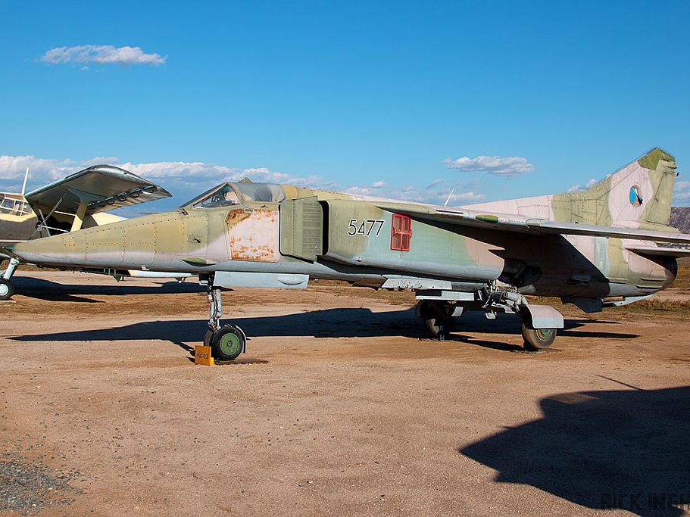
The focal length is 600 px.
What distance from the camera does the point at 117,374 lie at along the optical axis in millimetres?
8941

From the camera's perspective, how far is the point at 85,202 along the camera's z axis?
2110cm

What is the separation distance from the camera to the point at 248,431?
6.36 metres

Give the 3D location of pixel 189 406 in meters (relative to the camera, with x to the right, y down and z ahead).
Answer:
(-1.90, 1.81, 7.30)

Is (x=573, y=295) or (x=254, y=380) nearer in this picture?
(x=254, y=380)

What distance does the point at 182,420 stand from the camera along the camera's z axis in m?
6.70

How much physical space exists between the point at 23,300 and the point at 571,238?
18.6 m

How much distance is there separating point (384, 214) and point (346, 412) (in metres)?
4.75

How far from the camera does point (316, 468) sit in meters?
5.35

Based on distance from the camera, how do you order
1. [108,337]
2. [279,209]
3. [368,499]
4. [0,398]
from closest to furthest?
[368,499], [0,398], [279,209], [108,337]

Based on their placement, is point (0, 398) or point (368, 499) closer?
point (368, 499)

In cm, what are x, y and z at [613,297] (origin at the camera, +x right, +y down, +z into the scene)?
(647, 95, 1443)

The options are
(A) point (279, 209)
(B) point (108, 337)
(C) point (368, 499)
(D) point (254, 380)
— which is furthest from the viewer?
(B) point (108, 337)

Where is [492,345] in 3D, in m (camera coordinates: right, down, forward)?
(3.25, 1.92, 13.14)

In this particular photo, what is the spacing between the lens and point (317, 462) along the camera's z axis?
5.53 m

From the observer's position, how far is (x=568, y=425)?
22.4 feet

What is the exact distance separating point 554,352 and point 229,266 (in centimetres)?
685

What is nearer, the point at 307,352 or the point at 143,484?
the point at 143,484

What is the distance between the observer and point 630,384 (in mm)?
9040

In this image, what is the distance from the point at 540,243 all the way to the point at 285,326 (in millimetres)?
6777

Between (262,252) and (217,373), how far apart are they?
2.25 meters

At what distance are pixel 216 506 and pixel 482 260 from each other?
28.1 feet

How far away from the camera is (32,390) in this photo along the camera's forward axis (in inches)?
307
